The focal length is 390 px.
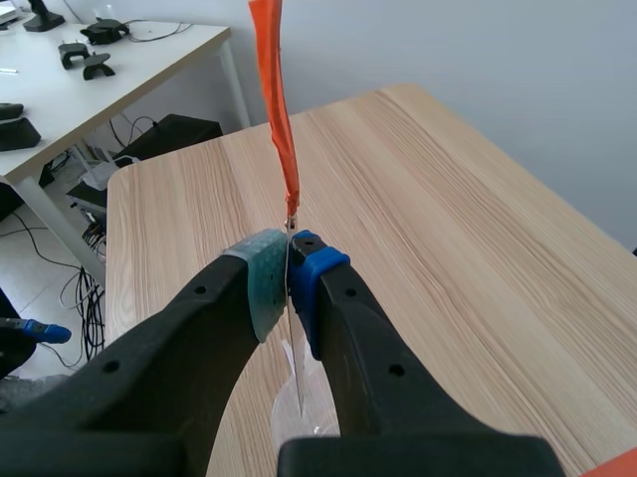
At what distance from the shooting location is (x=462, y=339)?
1.320 feet

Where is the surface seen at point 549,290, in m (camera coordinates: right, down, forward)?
(0.249, 0.060, 0.428)

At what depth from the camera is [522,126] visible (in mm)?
863

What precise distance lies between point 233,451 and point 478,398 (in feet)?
0.76

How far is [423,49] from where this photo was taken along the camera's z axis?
875 mm

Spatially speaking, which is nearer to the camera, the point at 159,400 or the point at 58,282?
the point at 159,400

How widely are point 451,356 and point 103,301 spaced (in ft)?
3.68

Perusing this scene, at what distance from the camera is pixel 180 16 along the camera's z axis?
1198 mm

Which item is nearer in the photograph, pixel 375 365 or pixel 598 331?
pixel 375 365

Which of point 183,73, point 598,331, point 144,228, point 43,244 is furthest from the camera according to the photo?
point 43,244

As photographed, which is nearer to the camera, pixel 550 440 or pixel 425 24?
pixel 550 440

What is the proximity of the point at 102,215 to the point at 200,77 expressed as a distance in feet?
1.94

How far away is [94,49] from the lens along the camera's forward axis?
112.1 centimetres

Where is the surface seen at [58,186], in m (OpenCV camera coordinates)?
(-1.407, -0.265, 2.029)

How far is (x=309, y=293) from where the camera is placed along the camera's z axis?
105 millimetres

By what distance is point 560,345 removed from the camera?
386mm

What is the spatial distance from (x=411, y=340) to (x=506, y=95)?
2.200 ft

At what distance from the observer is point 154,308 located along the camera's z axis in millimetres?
475

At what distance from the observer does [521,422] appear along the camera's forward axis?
34.3 centimetres

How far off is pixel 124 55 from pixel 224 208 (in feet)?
2.53

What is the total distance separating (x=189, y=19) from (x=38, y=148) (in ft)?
2.19

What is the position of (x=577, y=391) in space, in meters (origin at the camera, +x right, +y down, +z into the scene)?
(0.234, 0.143, 0.355)

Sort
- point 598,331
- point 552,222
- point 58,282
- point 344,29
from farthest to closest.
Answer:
point 58,282 > point 344,29 > point 552,222 > point 598,331
